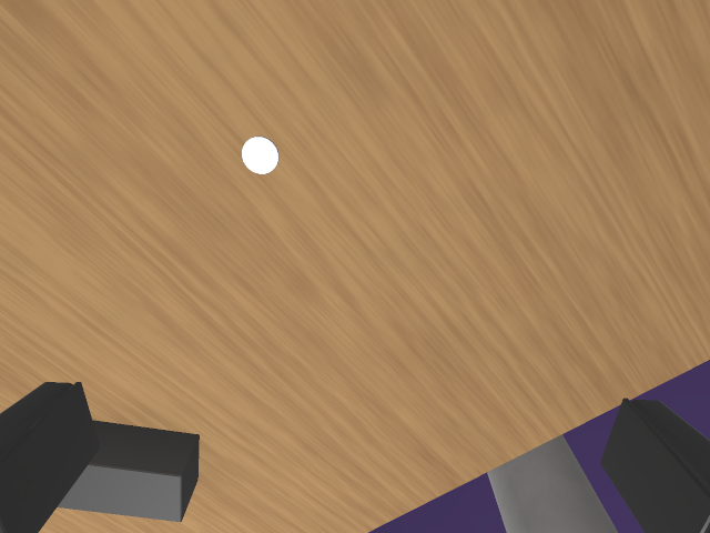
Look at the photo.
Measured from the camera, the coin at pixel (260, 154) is 8.2in away.
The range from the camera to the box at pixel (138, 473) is 10.3in.
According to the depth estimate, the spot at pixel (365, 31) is 7.3in from the camera.
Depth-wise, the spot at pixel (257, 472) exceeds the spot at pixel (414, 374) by 1.6in.
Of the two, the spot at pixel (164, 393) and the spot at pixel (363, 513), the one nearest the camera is the spot at pixel (164, 393).
